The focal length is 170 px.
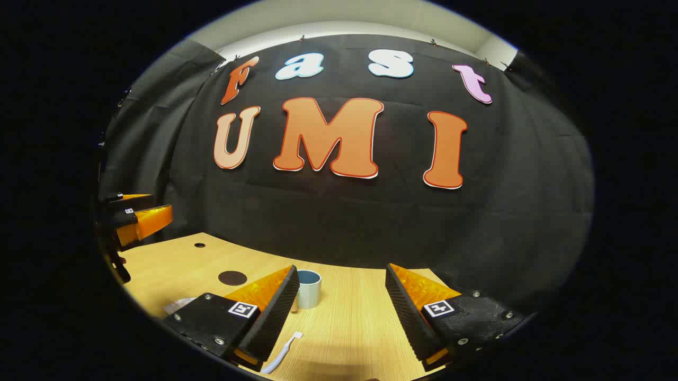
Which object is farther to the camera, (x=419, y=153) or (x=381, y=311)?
(x=419, y=153)

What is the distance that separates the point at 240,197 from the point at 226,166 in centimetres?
17.9

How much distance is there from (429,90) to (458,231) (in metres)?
0.671

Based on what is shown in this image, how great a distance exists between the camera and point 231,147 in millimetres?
613

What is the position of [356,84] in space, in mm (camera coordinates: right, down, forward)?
(62, -494, 535)

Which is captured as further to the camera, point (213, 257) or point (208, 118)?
point (208, 118)

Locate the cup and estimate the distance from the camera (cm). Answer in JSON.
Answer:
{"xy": [309, 289], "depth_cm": 33.2}

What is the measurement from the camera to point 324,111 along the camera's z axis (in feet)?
1.826

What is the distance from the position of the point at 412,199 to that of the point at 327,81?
623 mm

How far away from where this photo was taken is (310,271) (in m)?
0.403

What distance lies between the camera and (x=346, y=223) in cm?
59.7

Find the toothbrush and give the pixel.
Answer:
[283, 353]

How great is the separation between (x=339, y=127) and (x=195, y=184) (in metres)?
0.809

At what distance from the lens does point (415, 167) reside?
541 millimetres

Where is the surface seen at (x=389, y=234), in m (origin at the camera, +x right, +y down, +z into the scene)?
(0.180, 0.162, 0.588)

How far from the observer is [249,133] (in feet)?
1.947

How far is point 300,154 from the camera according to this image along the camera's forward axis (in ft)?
1.905

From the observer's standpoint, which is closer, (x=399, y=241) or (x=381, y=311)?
(x=381, y=311)

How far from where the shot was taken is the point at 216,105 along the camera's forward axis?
2.012 feet
